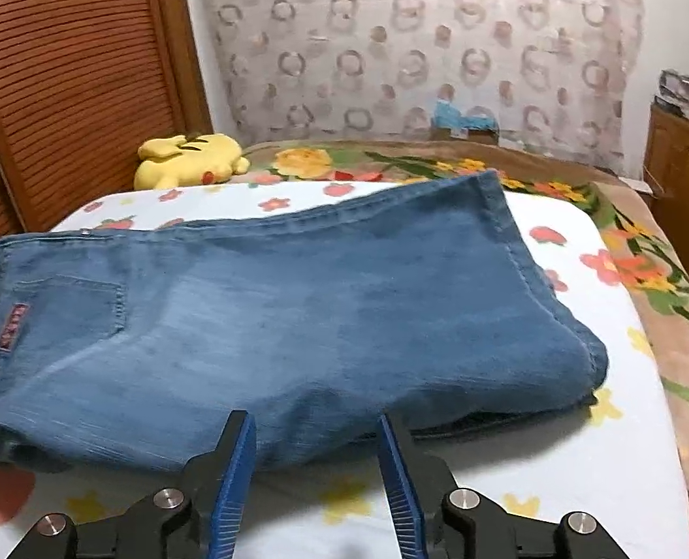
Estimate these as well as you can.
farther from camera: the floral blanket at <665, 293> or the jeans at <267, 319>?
the floral blanket
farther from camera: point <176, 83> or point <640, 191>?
point <640, 191>
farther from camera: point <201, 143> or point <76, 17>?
point <201, 143>
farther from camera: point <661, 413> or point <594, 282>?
point <594, 282>
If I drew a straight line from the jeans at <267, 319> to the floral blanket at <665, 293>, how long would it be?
About 83.3 cm.
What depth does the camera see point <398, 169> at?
Close to 121.3 cm.
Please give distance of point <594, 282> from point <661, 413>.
15.1 cm
